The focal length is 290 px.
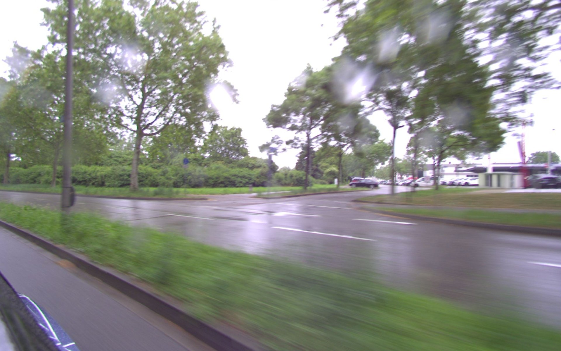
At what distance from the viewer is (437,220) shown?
357 inches

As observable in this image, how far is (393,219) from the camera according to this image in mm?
9939

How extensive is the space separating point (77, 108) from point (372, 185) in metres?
39.8

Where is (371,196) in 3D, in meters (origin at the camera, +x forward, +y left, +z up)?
(19.99, -6.55, -1.49)

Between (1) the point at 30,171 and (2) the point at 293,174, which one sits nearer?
(2) the point at 293,174

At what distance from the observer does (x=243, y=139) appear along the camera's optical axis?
56871 millimetres

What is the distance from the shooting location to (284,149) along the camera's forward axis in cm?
2787

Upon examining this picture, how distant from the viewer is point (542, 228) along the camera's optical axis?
7.06m

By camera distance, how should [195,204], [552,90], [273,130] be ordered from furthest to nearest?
[273,130] → [195,204] → [552,90]

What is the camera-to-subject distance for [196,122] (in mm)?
21162

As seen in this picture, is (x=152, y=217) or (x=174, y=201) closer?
(x=152, y=217)

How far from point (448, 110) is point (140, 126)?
22.2 m

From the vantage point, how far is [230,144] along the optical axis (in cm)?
5473

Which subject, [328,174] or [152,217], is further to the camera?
[328,174]

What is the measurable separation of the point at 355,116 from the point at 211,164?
36646 millimetres

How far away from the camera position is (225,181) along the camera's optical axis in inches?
1551

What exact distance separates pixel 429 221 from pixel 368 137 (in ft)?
75.3

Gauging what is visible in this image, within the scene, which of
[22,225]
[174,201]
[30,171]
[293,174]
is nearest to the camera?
[22,225]

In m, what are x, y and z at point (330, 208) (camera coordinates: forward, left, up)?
(13.72, -2.56, -1.56)

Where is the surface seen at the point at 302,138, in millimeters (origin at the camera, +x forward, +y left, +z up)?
(30750, -2756, 3718)

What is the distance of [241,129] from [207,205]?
1726 inches

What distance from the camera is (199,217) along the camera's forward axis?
35.8 ft

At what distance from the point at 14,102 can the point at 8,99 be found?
56cm
